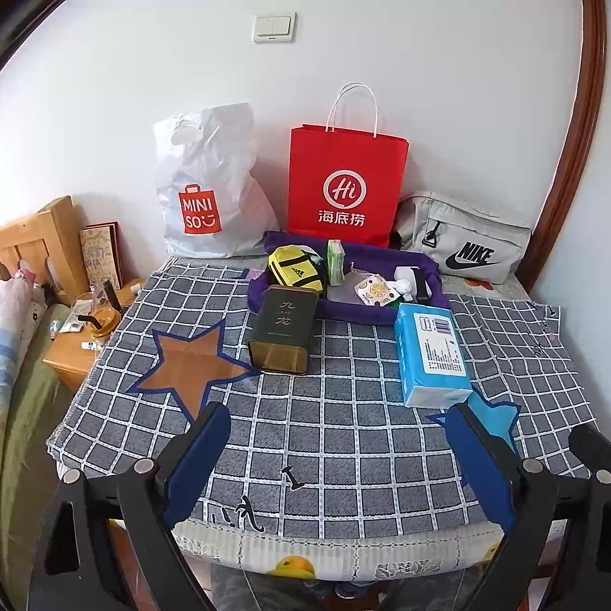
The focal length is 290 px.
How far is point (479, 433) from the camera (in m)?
0.088
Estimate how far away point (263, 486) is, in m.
0.283
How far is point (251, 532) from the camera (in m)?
0.242
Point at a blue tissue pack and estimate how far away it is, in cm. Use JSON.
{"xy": [432, 359], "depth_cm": 37.8}
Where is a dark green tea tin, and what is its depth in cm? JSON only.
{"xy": [284, 331], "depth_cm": 37.3}
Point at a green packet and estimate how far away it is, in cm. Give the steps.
Location: (335, 262)
Endpoints: (336, 239), (336, 286)
Size in the image = 286 - 239 = 47 px
Real size ~ 8.8 cm
Depth = focal length * real size / size in the image = 290 * 8.8 / 47 = 54.3 cm
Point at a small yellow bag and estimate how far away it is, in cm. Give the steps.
Location: (295, 271)
Endpoints: (267, 260), (321, 273)
Size in the image = sqrt((321 - 267)**2 + (273 - 260)**2) = 56 px
Real size ~ 9.9 cm
Depth = focal length * real size / size in the image = 290 * 9.9 / 56 = 51.3 cm
